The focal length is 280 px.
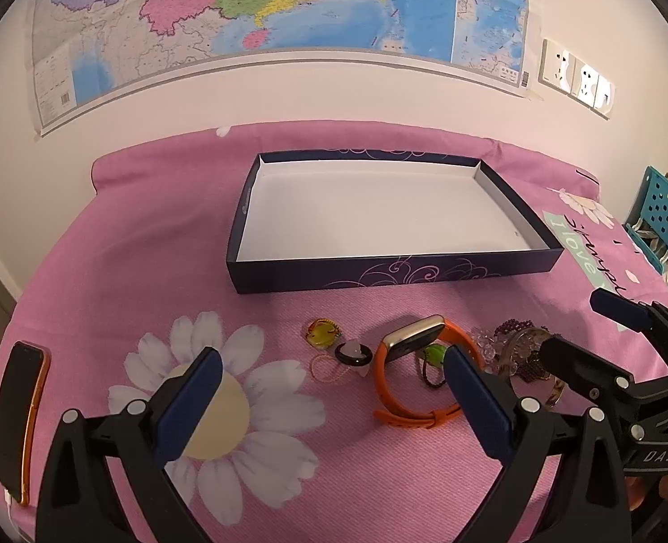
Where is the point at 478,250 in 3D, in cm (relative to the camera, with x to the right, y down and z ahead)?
(13.5, -2.0, 23.3)

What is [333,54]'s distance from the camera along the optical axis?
28.8 cm

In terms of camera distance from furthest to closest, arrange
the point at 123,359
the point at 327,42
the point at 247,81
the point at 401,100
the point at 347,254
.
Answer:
1. the point at 401,100
2. the point at 247,81
3. the point at 327,42
4. the point at 347,254
5. the point at 123,359

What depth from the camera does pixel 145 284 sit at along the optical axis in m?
0.19

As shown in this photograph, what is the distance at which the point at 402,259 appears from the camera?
0.18m

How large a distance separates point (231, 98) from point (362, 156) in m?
0.21

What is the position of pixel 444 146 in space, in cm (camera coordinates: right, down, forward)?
(17.0, -19.0, 36.7)

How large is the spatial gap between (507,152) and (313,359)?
0.45 metres

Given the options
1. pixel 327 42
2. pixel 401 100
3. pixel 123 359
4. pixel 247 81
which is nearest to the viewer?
pixel 123 359

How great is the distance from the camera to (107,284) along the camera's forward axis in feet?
0.62

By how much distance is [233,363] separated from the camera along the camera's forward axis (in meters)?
0.15

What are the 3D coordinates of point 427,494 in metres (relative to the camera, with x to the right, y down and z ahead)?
(0.049, 0.116, 0.103)

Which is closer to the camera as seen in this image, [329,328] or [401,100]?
[329,328]

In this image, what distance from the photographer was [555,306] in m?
0.19

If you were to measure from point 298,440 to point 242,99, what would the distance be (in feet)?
1.33

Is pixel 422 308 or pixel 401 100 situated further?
pixel 401 100

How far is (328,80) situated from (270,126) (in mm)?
107

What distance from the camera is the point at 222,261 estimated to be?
0.21 metres

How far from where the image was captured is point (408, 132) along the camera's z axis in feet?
1.18

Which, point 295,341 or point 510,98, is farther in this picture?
point 510,98

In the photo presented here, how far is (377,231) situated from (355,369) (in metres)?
0.13

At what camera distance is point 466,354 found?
9.6 centimetres

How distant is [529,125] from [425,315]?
1.438ft
